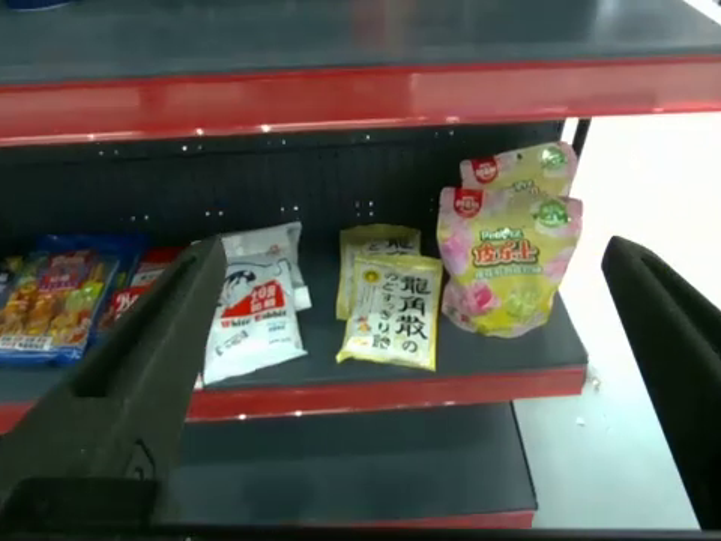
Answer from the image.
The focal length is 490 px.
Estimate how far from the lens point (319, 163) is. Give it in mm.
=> Close to 772 millimetres.
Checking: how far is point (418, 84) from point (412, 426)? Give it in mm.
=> About 805 millimetres.
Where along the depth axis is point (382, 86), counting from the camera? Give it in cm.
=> The camera is 33.9 centimetres from point (382, 86).
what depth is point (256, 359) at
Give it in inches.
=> 25.7 inches, roughly.
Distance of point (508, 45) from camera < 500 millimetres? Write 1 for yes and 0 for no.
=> 1
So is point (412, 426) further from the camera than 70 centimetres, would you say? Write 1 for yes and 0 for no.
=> 1
